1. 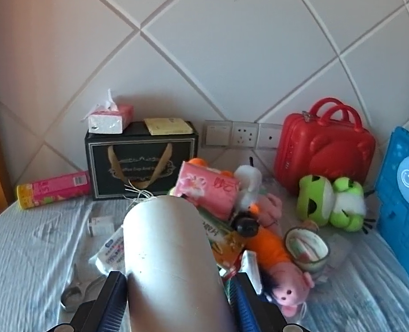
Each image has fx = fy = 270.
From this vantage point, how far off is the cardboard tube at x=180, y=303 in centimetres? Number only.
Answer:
9.1
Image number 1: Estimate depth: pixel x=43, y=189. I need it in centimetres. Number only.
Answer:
62.9
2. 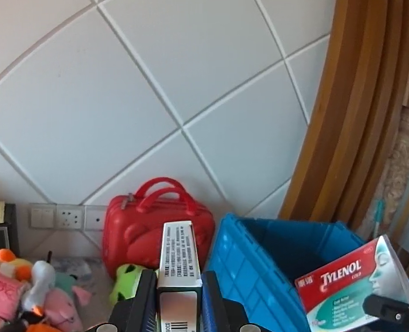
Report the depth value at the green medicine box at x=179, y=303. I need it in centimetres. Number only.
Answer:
9.3
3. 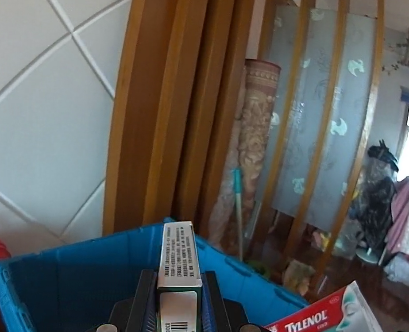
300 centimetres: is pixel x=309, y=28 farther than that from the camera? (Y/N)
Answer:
N.
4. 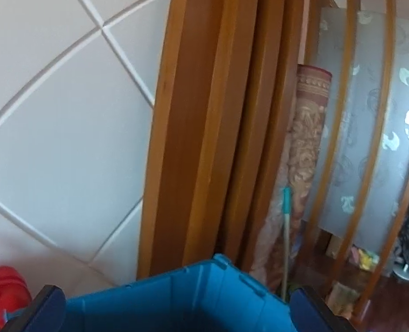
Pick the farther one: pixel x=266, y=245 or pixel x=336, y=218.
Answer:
pixel x=336, y=218
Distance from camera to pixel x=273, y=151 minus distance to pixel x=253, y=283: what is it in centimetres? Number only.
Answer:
45.0
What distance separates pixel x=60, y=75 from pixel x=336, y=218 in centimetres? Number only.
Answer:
133.6
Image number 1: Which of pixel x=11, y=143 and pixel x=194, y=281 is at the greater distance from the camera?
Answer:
pixel x=11, y=143
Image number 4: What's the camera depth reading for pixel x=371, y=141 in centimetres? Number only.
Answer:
114.0
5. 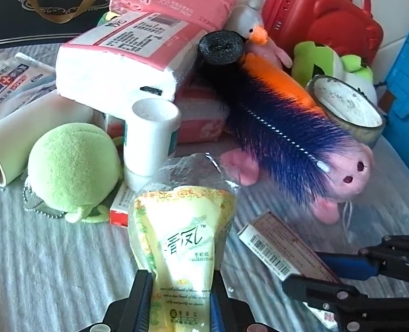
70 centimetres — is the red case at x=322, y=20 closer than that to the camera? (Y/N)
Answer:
Y.
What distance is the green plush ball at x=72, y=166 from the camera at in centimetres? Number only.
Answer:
15.3
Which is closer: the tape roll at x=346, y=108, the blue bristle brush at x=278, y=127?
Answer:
blue bristle brush
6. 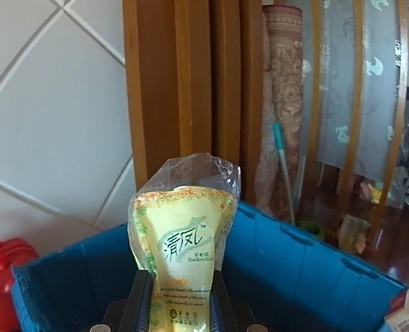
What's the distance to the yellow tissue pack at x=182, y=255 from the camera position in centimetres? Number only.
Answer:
10.6
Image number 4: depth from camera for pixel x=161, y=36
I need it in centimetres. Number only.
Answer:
64.7
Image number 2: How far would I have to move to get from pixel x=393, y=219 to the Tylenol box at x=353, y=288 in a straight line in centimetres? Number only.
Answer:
152.6
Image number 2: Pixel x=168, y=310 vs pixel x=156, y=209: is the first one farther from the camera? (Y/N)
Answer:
N.
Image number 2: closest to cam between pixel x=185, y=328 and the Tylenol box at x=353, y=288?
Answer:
pixel x=185, y=328
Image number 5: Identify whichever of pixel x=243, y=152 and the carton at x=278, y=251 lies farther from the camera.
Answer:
pixel x=243, y=152
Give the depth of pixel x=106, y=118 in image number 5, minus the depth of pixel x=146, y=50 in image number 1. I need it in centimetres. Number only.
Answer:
-46.7
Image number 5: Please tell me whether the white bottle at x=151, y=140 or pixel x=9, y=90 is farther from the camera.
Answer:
pixel x=9, y=90
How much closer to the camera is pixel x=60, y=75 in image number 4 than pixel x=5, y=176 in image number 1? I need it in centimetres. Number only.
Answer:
18.0
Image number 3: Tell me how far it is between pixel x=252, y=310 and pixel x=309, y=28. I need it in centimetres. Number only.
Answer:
144.3
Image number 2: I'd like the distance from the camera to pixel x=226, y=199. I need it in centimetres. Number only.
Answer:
94.9
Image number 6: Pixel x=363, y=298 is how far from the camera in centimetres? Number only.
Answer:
32.5
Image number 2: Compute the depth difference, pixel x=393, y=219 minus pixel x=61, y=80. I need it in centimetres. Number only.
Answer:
73.6
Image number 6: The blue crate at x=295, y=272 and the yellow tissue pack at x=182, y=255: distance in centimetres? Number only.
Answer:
37.9
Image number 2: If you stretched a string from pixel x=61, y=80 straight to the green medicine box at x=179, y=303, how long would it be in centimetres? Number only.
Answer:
67.8
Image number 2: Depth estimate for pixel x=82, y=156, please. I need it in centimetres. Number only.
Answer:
69.1
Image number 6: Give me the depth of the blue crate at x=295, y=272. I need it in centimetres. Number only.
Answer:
41.7
